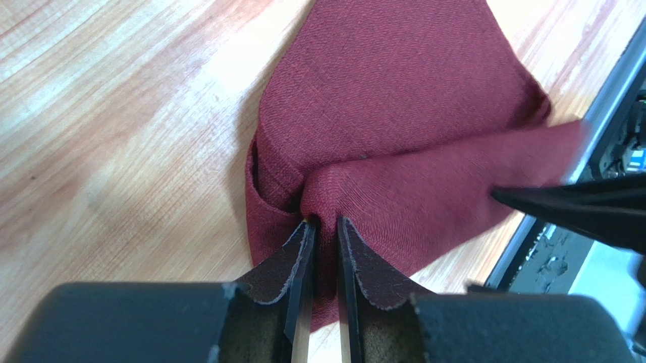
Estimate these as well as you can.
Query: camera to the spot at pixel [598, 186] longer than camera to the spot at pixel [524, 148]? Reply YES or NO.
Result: NO
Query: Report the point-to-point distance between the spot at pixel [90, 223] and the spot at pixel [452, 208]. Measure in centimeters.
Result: Roughly 16.8cm.
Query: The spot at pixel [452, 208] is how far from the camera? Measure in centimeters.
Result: Looks like 18.2cm.
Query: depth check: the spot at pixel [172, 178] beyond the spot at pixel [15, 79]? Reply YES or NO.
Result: YES
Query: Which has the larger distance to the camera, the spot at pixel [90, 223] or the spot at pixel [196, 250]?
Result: That would be the spot at pixel [196, 250].
